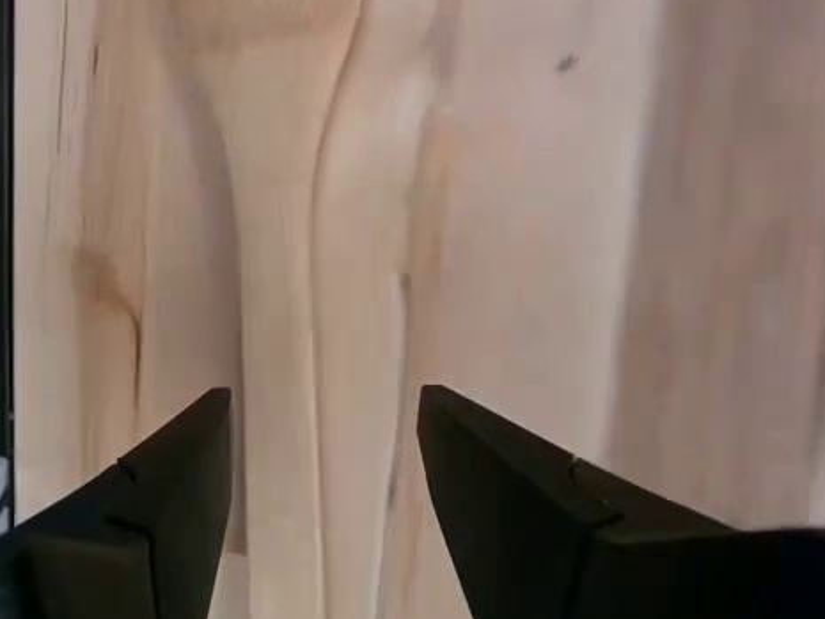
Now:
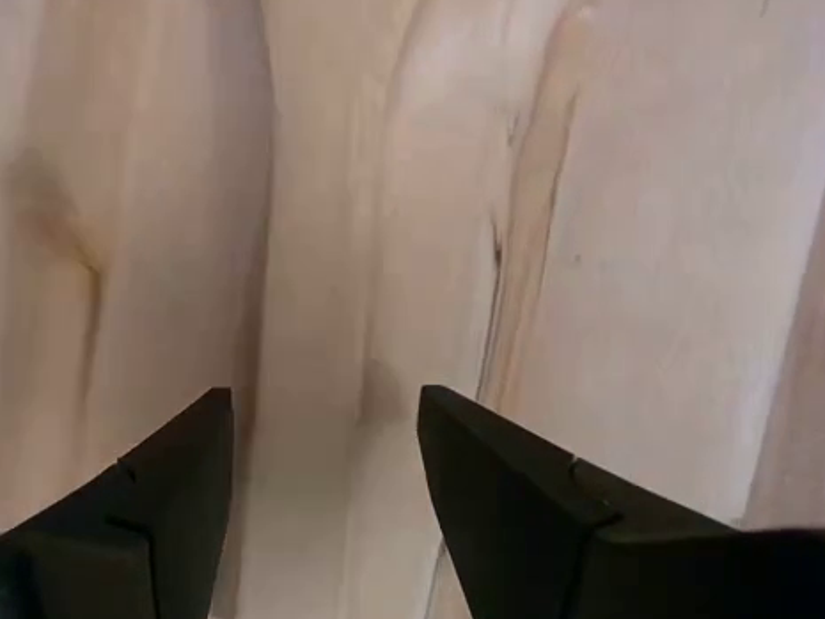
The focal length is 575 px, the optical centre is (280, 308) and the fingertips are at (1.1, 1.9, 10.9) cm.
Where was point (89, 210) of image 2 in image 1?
[127, 275]
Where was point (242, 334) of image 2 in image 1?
[233, 351]
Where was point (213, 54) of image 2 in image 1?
[196, 171]
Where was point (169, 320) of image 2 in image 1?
[186, 346]
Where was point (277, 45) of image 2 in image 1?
[236, 162]
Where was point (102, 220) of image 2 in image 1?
[136, 283]
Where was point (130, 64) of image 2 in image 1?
[144, 179]
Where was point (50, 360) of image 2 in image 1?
[112, 382]
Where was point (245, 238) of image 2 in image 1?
[229, 287]
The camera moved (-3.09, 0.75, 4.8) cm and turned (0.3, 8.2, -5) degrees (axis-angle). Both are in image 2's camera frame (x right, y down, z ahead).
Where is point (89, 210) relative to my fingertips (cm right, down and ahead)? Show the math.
Same point in image 1: (127, 275)
Lens distortion: small
Corrected for the turn = (127, 275) rotated by (-0.3, -8.2, 5) degrees = (39, 259)
Disparity in x = 39 - 89 = -50 px
Pixels from centre = 39 - 280 = -241 px
Depth = (focal length × move right - pixels from centre × move ahead) / disparity = (575 × (-3.09) - (-241) × 4.8) / (-50) = (-1776.75 - (-1156.8)) / (-50) = -619.95 / (-50) = 12.4 cm
Right of the camera = (x - centre x) × depth / focal length = (89 - 280) × 12.4 / 575 = -4.1 cm
Down from the camera = (y - centre y) × depth / focal length = (210 - 308) × 12.4 / 575 = -2.1 cm
Offset = (right, down, depth) - fingertips = (-4.1, -2.1, 12.4) - (1.1, 1.9, 10.9) = (-5.2, -4.0, 1.5) cm
If I closed now, would that point be between the fingertips? no
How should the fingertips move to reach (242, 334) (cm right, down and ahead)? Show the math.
Same point in image 1: (233, 351)
Lens distortion: small
Corrected for the turn = (233, 351) rotated by (-0.3, -8.2, 5) degrees = (145, 347)
Disparity in x = 145 - 242 = -97 px
Pixels from centre = 145 - 280 = -135 px
Depth = (focal length × move right - pixels from centre × move ahead) / disparity = (575 × (-3.09) - (-135) × 4.8) / (-97) = (-1776.75 - (-648)) / (-97) = -1128.75 / (-97) = 11.6 cm
Right of the camera = (x - centre x) × depth / focal length = (242 - 280) × 11.6 / 575 = -0.8 cm
Down from the camera = (y - centre y) × depth / focal length = (334 - 308) × 11.6 / 575 = 0.5 cm
Offset = (right, down, depth) - fingertips = (-0.8, 0.5, 11.6) - (1.1, 1.9, 10.9) = (-1.9, -1.4, 0.7) cm
If I closed now, would that point be between the fingertips? maybe
